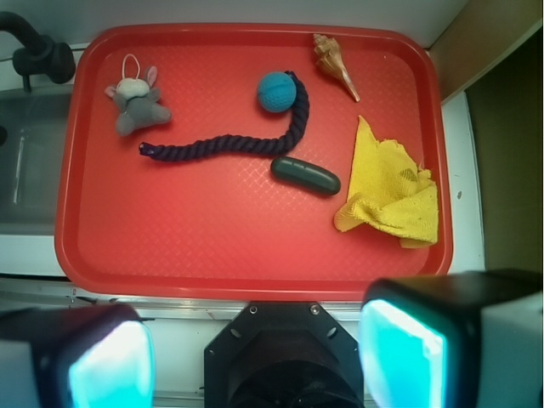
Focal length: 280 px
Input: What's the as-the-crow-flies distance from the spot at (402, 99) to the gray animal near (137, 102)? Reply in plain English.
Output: Estimated: 11.2 in.
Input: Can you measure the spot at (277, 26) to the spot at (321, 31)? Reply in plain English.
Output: Best guess: 1.9 in.
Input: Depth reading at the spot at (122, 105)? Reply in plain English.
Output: About 10.8 in from the camera.
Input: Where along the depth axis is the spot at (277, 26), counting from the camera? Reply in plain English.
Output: About 11.8 in.
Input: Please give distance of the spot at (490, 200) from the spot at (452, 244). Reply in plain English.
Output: About 3.0 in.
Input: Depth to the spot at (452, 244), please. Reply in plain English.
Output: Close to 10.9 in.
